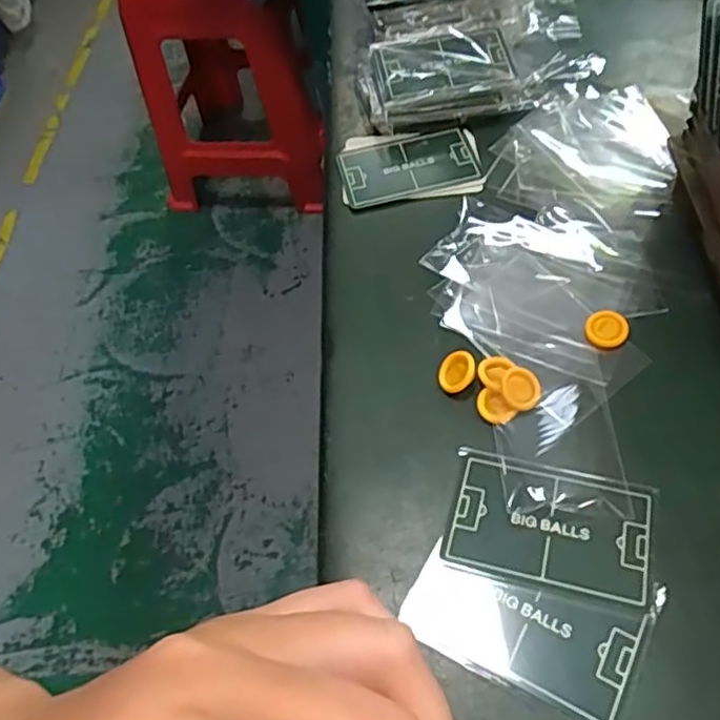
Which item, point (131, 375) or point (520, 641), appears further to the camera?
point (131, 375)

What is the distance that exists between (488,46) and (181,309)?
1108 millimetres

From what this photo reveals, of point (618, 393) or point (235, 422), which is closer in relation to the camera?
point (618, 393)

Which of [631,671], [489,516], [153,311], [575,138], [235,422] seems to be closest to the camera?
[631,671]

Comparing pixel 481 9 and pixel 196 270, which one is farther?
pixel 196 270

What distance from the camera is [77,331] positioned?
1.44 m

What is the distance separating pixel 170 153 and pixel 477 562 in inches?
57.21

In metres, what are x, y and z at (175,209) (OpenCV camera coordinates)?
(-0.422, -0.346, 1.586)

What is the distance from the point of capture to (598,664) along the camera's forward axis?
0.25m

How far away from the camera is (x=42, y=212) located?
5.668 feet

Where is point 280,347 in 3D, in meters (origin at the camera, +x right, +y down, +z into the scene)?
(-0.150, -0.025, 1.309)

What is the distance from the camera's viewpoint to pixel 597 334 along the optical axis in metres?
0.33

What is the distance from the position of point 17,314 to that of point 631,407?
1470mm

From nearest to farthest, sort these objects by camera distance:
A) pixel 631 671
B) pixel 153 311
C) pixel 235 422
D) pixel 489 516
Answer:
pixel 631 671, pixel 489 516, pixel 235 422, pixel 153 311

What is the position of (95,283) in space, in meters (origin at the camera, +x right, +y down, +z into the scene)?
(-0.579, -0.170, 1.536)

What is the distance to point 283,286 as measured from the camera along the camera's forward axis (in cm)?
141.5

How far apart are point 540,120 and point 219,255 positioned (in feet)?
3.82

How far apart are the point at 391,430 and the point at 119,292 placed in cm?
129.7

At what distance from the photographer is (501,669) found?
10.09 inches

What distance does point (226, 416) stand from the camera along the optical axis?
4.102ft

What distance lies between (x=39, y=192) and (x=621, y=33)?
1627 mm

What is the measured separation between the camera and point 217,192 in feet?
5.28

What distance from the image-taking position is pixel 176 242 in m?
1.53
